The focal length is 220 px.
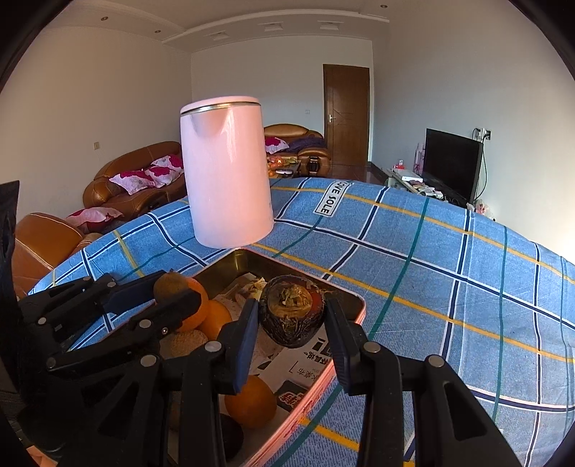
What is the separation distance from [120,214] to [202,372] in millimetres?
1781

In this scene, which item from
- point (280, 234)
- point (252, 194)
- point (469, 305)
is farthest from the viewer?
point (280, 234)

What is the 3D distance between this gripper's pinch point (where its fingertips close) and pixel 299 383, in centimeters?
7.2

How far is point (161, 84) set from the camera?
247.2 centimetres

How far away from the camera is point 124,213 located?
4.666 ft

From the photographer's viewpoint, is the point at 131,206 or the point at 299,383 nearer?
the point at 299,383

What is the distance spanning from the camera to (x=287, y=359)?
6.69 inches

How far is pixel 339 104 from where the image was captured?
3437 millimetres

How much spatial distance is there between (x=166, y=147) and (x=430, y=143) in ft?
10.894

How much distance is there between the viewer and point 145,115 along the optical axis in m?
2.379

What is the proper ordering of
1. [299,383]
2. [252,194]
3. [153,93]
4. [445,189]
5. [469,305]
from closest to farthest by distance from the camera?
[299,383]
[469,305]
[252,194]
[445,189]
[153,93]

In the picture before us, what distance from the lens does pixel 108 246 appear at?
0.921 ft

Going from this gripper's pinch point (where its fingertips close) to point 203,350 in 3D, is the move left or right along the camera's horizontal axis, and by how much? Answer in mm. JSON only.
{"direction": "left", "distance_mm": 35}

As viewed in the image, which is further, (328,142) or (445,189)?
(328,142)

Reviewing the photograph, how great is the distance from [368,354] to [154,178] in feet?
8.366

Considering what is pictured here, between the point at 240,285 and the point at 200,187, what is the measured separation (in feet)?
0.489

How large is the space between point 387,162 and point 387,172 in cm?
16.7

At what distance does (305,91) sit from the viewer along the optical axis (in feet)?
10.823

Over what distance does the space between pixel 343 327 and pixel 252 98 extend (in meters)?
0.292

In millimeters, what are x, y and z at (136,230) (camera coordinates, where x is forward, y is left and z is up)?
(319, 271, 29)

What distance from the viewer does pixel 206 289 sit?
8.53 inches

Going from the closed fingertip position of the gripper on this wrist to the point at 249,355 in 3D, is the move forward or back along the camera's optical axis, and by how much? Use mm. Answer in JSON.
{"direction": "back", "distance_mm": 40}

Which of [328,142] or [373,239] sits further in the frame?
[328,142]

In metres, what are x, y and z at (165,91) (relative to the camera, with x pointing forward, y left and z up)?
(2.628, 2.142, 2.695)

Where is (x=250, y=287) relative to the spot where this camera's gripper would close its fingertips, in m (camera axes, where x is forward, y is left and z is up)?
(0.071, 0.038, -0.001)

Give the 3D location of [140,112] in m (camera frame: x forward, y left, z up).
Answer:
(2.269, 2.243, 2.029)

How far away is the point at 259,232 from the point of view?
0.338m
